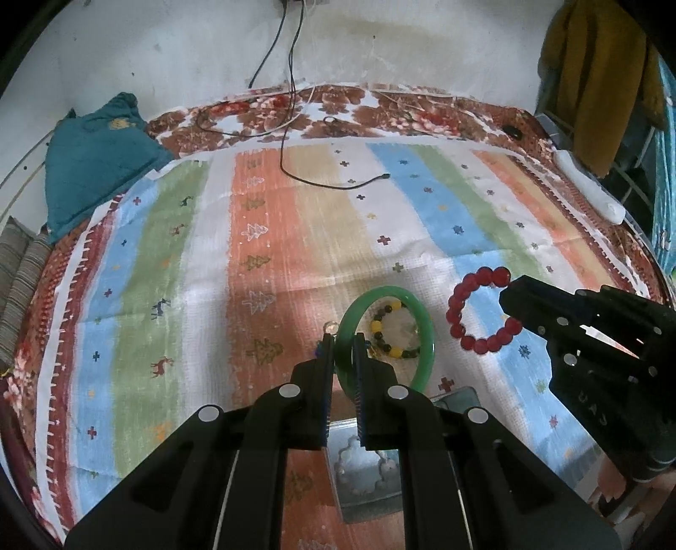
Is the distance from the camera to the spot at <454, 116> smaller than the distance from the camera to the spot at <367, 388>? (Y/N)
N
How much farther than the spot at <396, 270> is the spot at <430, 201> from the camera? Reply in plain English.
About 4.2 inches further away.
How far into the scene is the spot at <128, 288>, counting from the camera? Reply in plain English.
11.9 inches, roughly.
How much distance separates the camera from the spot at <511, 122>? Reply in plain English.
Estimated at 30.6 inches.
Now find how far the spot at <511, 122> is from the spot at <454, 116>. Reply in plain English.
approx 12.7 inches
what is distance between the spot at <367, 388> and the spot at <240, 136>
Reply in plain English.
The distance is about 28.1 inches.
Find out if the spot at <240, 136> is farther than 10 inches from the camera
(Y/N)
Y
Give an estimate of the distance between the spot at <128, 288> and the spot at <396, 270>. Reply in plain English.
roughly 16.3 inches
